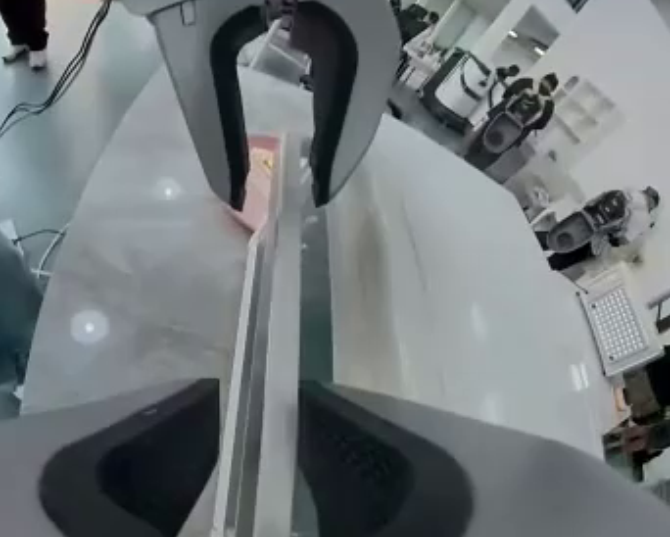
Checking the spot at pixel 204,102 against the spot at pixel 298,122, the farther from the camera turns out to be the spot at pixel 298,122.
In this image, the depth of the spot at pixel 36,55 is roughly 0.93 metres.
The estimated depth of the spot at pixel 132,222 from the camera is 0.32 metres.
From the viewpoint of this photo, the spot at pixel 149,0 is 0.08 metres away.
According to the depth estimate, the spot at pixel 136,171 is 0.35 metres from the camera.
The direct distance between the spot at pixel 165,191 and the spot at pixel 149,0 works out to 0.34 metres.
